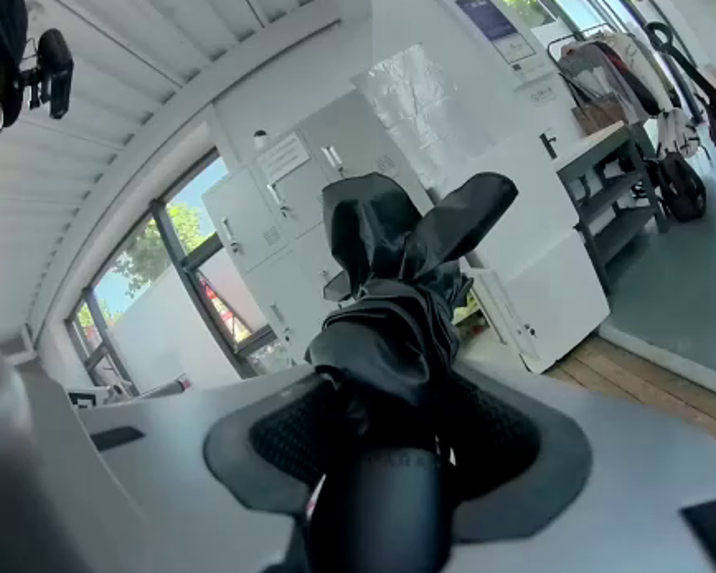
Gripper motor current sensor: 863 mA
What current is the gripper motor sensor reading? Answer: The gripper motor current reads 863 mA.
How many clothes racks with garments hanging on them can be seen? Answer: There is one clothes rack with garments on it.
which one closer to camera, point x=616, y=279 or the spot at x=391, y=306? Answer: spot at x=391, y=306
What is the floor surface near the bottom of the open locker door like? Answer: Brown wooden planks
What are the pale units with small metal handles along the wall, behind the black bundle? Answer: They are storage lockers.
